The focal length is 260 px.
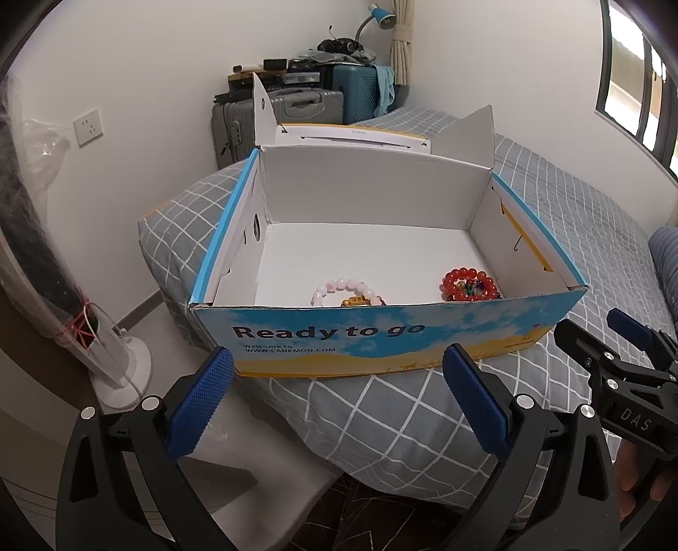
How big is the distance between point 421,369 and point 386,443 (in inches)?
3.19

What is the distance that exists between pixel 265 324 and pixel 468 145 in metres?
0.441

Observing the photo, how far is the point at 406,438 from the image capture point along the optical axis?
0.675 ft

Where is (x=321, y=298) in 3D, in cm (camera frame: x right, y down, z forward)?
(-1.8, 2.1, 28.3)

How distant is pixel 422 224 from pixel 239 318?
1.083ft

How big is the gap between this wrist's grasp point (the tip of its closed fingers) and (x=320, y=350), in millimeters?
54

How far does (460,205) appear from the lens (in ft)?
1.187

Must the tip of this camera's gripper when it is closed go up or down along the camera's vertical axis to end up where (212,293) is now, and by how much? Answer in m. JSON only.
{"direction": "up", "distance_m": 0.025}

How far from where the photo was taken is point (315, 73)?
0.739 m

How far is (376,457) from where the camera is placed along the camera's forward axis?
22.0cm

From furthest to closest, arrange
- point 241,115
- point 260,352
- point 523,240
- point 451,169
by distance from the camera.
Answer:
point 241,115, point 451,169, point 523,240, point 260,352

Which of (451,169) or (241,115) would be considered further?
(241,115)

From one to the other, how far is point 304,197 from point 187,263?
0.631ft

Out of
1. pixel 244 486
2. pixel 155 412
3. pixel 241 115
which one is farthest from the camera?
pixel 241 115

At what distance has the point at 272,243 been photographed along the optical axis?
338 mm

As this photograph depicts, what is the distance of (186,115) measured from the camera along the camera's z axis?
0.644 meters

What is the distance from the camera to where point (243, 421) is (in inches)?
26.23

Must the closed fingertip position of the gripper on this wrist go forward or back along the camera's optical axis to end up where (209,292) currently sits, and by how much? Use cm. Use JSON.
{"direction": "forward", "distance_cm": 2.1}

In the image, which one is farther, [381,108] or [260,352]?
[381,108]

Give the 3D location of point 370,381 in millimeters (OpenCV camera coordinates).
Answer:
(30, 97, 231)

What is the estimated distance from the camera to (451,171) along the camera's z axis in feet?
1.043

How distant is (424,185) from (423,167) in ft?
0.097

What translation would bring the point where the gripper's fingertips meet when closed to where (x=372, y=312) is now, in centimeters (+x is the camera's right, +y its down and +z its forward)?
(2.0, -1.6, 1.6)

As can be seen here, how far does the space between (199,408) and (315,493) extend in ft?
2.342

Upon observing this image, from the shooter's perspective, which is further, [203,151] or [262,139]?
[203,151]

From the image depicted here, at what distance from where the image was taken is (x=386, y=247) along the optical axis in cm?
35.2

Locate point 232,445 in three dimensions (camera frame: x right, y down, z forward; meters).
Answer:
(-0.313, 0.494, 0.607)
